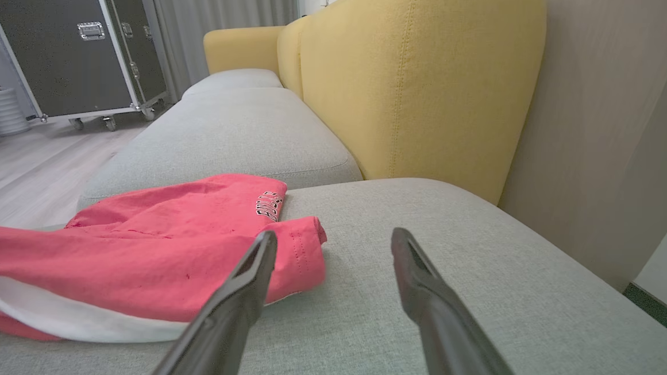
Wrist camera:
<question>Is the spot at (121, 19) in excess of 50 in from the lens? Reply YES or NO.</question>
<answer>YES.</answer>
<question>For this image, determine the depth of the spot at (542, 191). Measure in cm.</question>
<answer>56.8</answer>
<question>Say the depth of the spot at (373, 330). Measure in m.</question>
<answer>0.186</answer>
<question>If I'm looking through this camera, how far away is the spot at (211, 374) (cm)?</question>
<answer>5.8</answer>
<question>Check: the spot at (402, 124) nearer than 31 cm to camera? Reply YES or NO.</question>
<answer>NO.</answer>
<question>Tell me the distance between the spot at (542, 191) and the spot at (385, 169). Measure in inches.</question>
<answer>12.5</answer>
